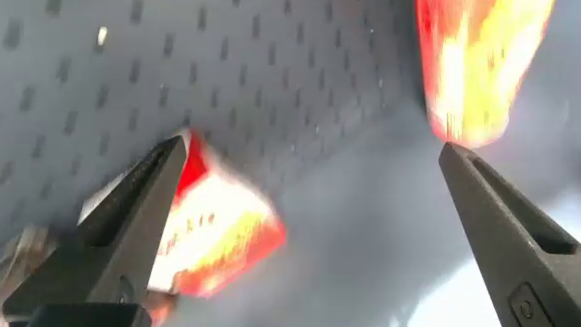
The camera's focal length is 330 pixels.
Q: Check which of the surface at (x=521, y=160) and the surface at (x=263, y=34) is farther from the camera.
Options: the surface at (x=263, y=34) | the surface at (x=521, y=160)
A: the surface at (x=521, y=160)
Q: Depth-wise, which is further back, the surface at (x=514, y=129) or the surface at (x=497, y=280)?
Options: the surface at (x=514, y=129) | the surface at (x=497, y=280)
A: the surface at (x=514, y=129)
Q: What's the camera's distance to the surface at (x=101, y=272)?
Options: 2.7in | 5.6in | 11.4in | 1.3in
A: 2.7in
Q: What's the depth to the surface at (x=346, y=111)?
Options: 12.0in | 21.9in
A: 12.0in
Q: depth of the surface at (x=418, y=264)
Options: 10.5in | 5.4in
A: 10.5in
Q: Between the surface at (x=418, y=264) and the surface at (x=101, y=272), how far is it?
Options: 9.9in | 6.3in
A: 9.9in
